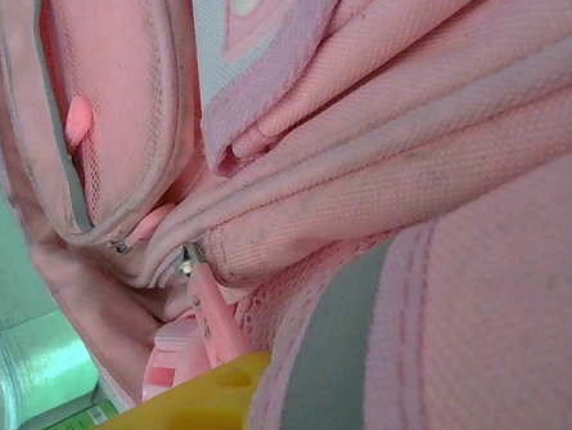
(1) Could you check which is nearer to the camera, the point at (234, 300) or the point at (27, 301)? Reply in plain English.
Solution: Between the point at (234, 300) and the point at (27, 301), the one more in the foreground is the point at (234, 300).
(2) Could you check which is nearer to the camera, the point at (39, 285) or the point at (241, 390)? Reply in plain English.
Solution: Between the point at (39, 285) and the point at (241, 390), the one more in the foreground is the point at (241, 390).
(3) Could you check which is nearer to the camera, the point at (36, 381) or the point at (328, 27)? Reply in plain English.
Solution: Between the point at (36, 381) and the point at (328, 27), the one more in the foreground is the point at (328, 27).
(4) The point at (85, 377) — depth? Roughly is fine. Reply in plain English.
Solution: The camera's distance to the point at (85, 377) comes out to 0.48 m.
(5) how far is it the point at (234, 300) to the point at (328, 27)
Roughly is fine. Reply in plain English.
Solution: distance from the point at (234, 300) to the point at (328, 27) is roughly 0.07 m
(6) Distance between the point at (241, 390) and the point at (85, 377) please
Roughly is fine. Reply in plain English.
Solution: The direct distance between the point at (241, 390) and the point at (85, 377) works out to 0.46 m.
